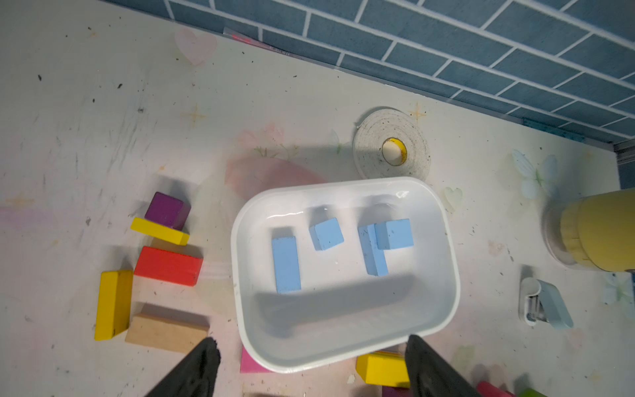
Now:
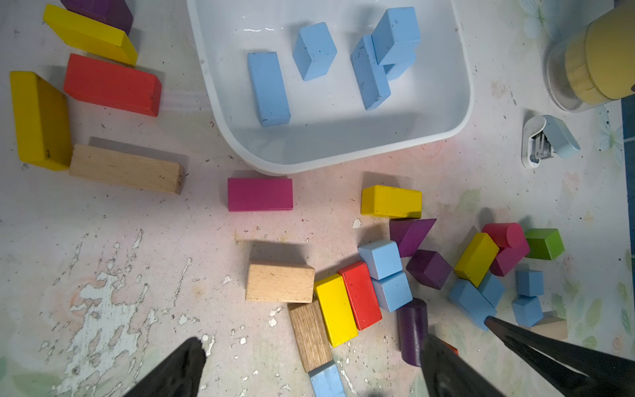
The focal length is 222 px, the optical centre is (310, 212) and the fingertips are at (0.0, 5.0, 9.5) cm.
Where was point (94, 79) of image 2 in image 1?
[155, 264]
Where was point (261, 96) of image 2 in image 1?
[278, 273]
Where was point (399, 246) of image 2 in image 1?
out of view
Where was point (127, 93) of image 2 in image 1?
[177, 274]
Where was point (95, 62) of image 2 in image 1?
[159, 252]
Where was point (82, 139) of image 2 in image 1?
[138, 305]
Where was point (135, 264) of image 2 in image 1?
out of view
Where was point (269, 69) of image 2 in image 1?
[287, 251]
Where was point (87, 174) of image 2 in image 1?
[137, 341]
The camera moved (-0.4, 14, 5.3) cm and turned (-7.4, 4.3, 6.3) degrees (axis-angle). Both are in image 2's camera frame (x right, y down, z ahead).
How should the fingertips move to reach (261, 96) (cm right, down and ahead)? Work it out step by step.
Same point in image 1: (278, 273)
Lens distortion: small, but non-square pixels can throw off triangulation
Estimated depth ≈ 21.0 cm
Right of the camera ≈ -4.7 cm
Down from the camera ≈ -10.3 cm
From the fingertips = (right, down, depth) - fingertips = (-4.7, -10.3, 21.0) - (0.0, 5.0, 9.5) = (-4.7, -15.3, 11.5) cm
Between the fingers? no
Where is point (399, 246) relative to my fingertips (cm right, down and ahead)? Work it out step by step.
Same point in image 1: out of view, so can't triangulate
Estimated depth ≈ 24.5 cm
Right of the camera ≈ 9.9 cm
Down from the camera ≈ 3.5 cm
From the fingertips = (right, down, depth) - fingertips = (9.9, 3.5, 24.5) - (0.0, 5.0, 9.5) = (9.9, -1.5, 15.0) cm
Between the fingers? no
